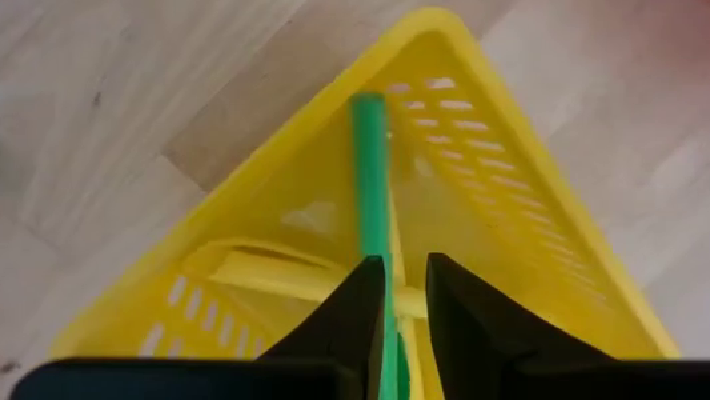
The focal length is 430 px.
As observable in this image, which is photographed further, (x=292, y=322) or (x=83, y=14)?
(x=292, y=322)

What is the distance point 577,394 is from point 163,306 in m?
0.110

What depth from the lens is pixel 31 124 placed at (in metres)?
0.127

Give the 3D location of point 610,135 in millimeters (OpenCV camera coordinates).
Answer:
(105, -26, 174)

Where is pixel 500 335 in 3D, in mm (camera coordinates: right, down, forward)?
(22, 20, 64)

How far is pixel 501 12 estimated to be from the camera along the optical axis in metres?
0.151

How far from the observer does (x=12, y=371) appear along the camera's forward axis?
0.143m

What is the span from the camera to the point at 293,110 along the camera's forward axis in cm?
14.4

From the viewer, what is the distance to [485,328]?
67 mm

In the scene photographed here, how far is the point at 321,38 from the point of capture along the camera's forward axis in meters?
0.140

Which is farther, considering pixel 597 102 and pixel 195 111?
pixel 597 102

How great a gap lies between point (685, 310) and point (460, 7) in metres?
0.187

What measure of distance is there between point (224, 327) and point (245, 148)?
0.060 meters

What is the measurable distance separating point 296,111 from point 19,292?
0.106 m

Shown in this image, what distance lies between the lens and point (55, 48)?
0.406 feet

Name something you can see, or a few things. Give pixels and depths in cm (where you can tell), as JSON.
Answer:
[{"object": "yellow marker", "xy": [269, 275], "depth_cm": 13.7}, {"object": "yellow basket", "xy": [504, 222]}, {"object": "green marker", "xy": [368, 167], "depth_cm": 12.6}]

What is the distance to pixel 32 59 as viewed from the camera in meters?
0.123
